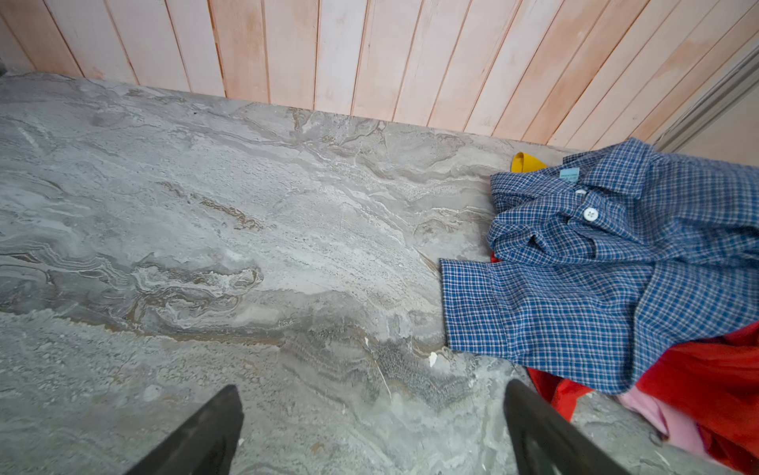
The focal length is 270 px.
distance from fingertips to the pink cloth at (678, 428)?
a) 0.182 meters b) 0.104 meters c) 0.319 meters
c
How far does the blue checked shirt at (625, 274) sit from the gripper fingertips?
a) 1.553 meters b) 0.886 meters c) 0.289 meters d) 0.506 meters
c
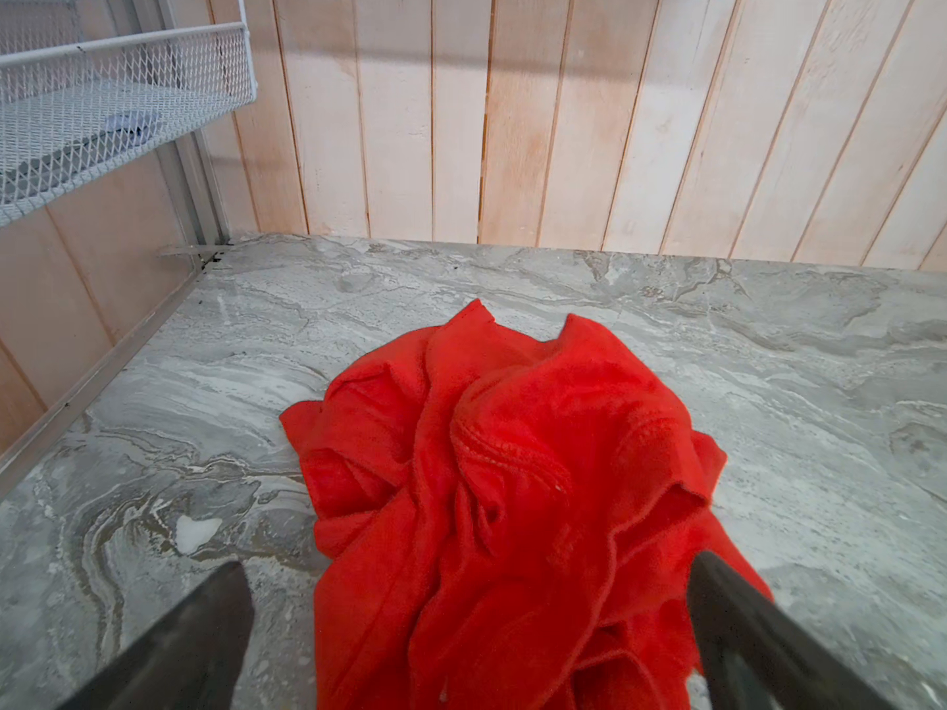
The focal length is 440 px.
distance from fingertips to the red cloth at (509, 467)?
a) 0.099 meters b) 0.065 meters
b
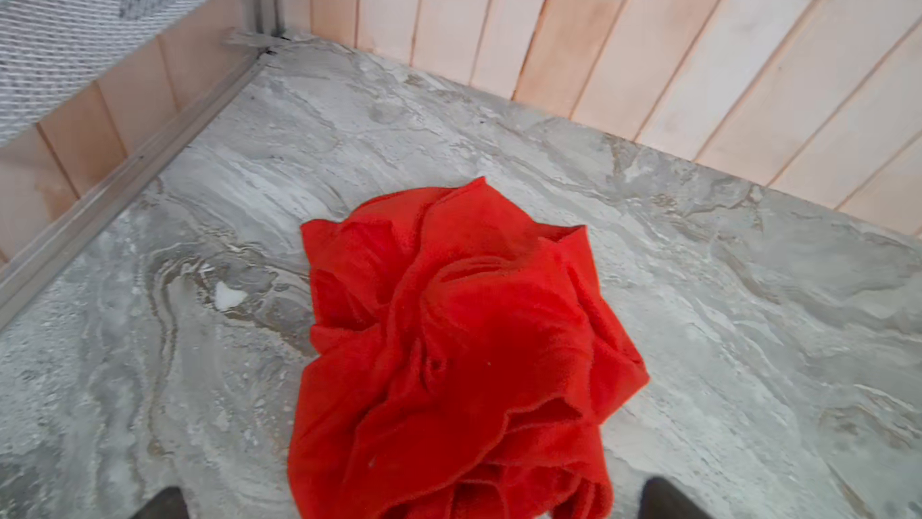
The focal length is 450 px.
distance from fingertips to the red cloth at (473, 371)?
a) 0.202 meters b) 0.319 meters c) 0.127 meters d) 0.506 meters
c
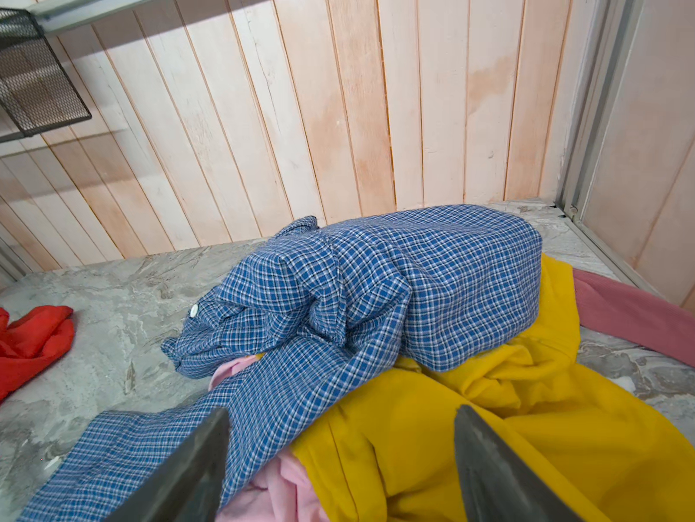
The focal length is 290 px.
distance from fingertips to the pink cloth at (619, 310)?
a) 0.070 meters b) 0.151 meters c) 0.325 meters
c
